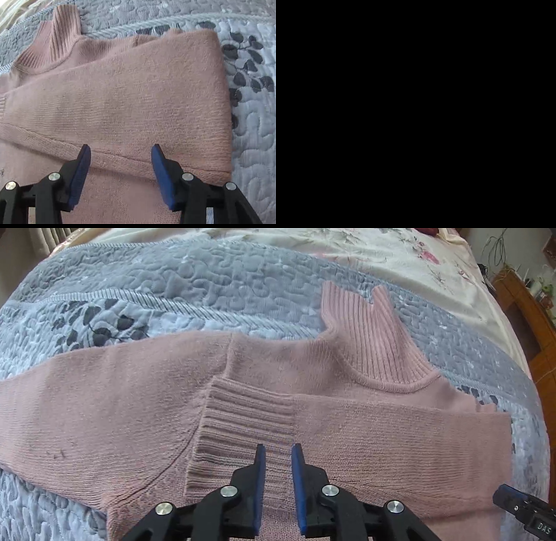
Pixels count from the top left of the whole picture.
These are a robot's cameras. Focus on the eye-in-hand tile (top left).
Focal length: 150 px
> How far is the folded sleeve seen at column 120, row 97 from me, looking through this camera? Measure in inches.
about 6.2 inches
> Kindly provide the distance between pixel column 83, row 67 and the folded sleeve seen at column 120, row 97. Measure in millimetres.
about 80 millimetres
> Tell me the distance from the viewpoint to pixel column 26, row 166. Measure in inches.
about 6.8 inches
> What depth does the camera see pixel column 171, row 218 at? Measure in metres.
about 0.109 metres
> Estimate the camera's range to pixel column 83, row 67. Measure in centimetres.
about 19.3 centimetres
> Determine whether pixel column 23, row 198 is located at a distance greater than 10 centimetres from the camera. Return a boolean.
false
